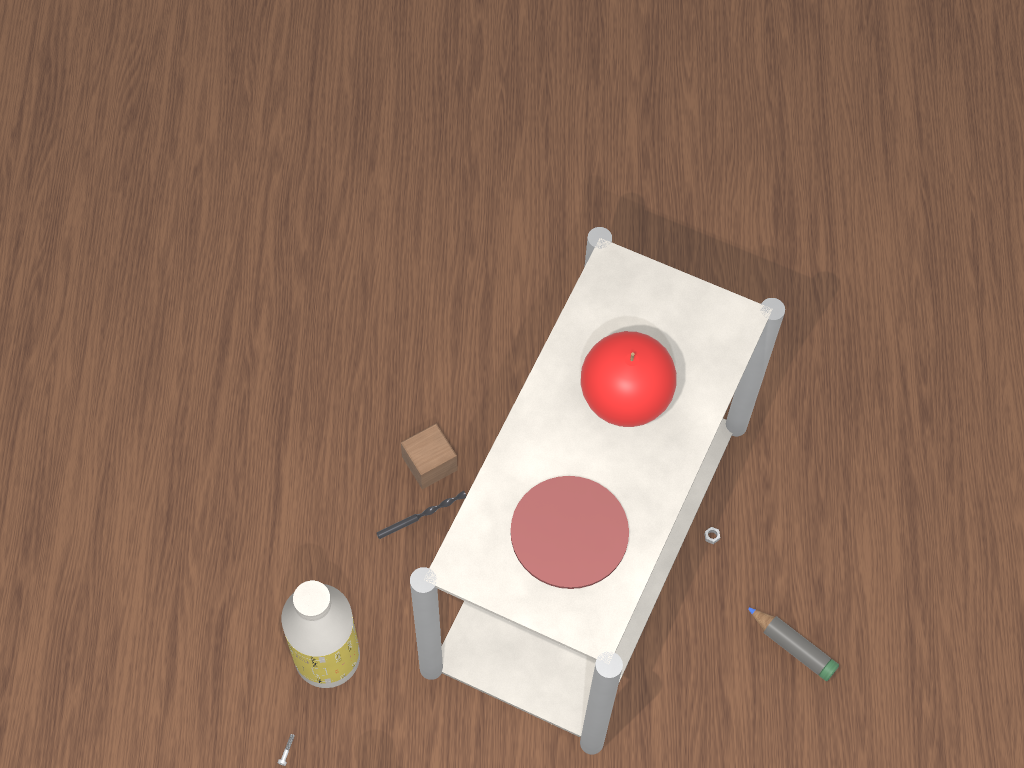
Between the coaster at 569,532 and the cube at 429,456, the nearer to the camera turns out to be the coaster.
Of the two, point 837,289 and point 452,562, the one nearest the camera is point 452,562.
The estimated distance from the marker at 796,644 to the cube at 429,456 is 0.37 m.
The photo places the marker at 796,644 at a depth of 1.61 m.
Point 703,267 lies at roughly 1.79 m from the camera.
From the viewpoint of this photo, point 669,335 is 1.49 m away.
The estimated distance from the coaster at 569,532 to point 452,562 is 0.09 m.
